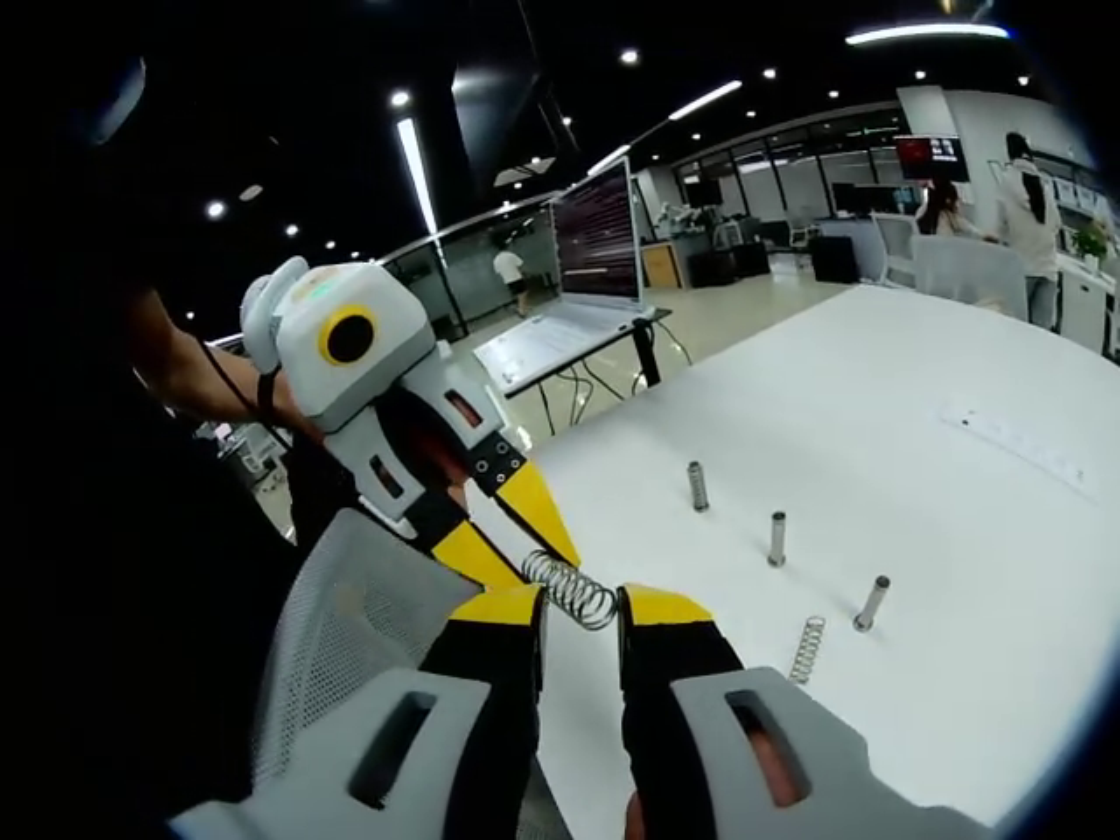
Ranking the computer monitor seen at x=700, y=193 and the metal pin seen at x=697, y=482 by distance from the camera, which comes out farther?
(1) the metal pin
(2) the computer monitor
(2) the computer monitor
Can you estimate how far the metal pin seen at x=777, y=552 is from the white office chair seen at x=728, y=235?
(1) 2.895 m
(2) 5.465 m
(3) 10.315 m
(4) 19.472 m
(2) 5.465 m
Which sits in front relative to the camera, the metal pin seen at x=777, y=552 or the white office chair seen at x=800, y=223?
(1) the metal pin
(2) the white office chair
(1) the metal pin
